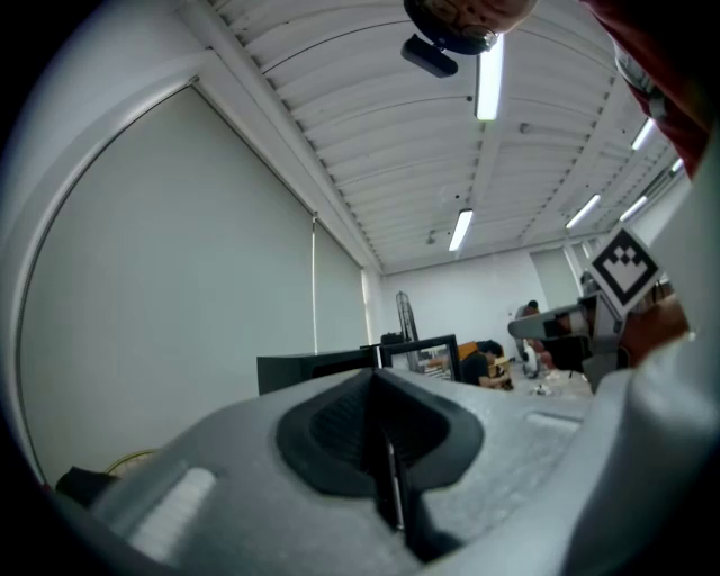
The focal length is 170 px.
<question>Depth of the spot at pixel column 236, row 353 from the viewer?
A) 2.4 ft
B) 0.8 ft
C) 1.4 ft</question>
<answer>A)</answer>
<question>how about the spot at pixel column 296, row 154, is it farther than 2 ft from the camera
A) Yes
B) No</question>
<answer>A)</answer>
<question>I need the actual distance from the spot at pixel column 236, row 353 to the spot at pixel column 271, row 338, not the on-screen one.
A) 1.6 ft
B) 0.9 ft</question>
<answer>B)</answer>
